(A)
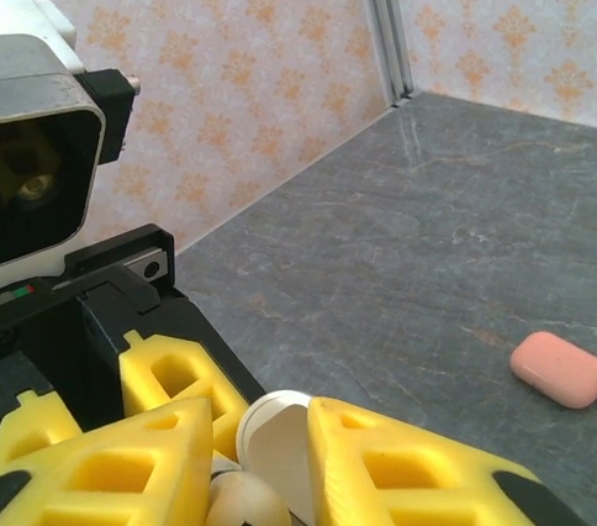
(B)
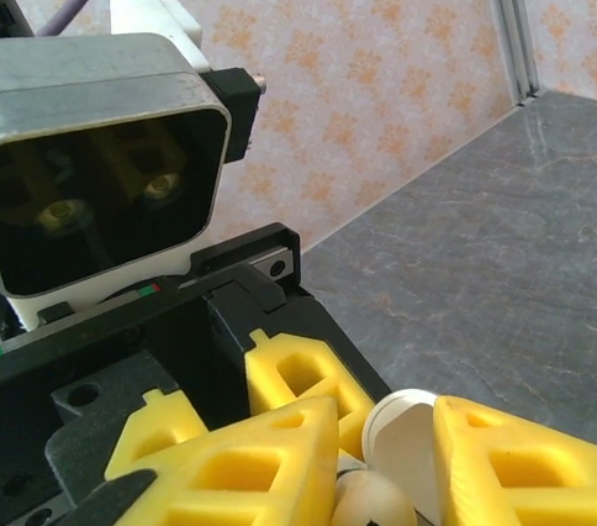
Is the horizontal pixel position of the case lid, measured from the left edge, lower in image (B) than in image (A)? no
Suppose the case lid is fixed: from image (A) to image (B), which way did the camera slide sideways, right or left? left
